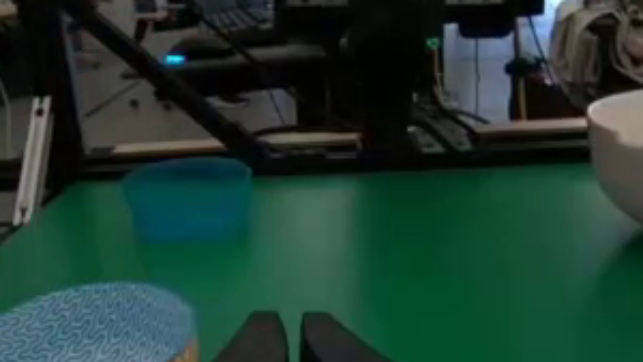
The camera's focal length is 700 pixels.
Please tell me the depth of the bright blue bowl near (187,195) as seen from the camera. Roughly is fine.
It's 62 centimetres away.
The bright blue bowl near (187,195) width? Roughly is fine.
Around 11 centimetres across.
